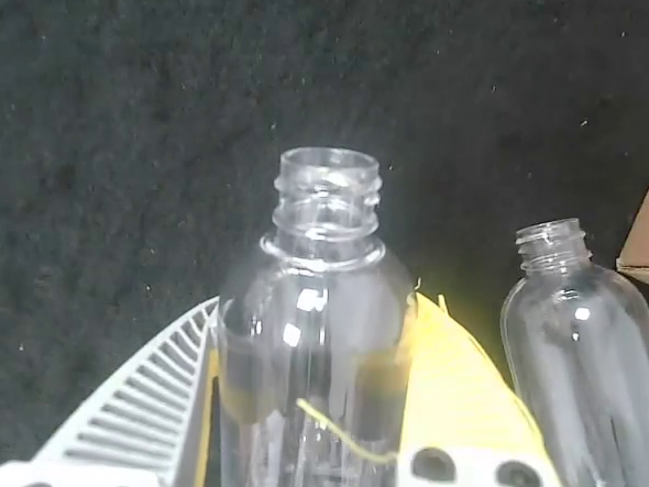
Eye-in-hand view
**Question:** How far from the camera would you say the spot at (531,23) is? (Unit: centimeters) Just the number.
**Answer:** 17.6

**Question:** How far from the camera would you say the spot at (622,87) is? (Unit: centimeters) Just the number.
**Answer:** 17.6

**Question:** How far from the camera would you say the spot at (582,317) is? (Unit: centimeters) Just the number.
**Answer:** 14.1

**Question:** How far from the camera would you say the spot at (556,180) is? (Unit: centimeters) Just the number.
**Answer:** 17.5

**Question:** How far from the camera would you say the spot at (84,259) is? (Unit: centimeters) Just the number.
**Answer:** 16.8

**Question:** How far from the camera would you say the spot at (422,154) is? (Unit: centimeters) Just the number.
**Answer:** 17.3

